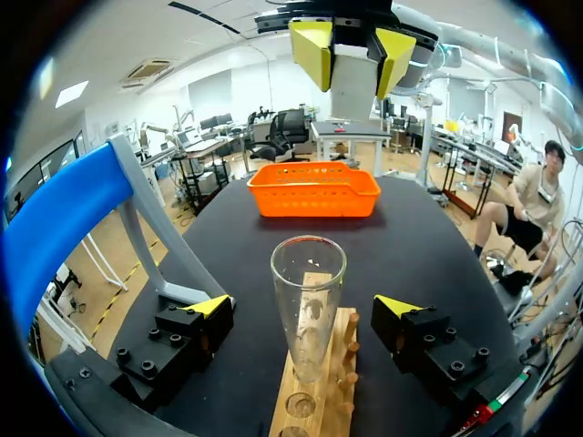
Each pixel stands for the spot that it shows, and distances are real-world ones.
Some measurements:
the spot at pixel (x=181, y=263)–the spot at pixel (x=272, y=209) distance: 273 millimetres.
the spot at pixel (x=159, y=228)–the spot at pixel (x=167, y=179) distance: 4584 millimetres.
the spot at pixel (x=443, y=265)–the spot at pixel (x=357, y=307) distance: 195 millimetres.
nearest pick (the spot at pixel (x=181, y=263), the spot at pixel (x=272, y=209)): The spot at pixel (x=181, y=263).
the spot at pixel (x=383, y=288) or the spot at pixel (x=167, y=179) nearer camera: The spot at pixel (x=383, y=288).
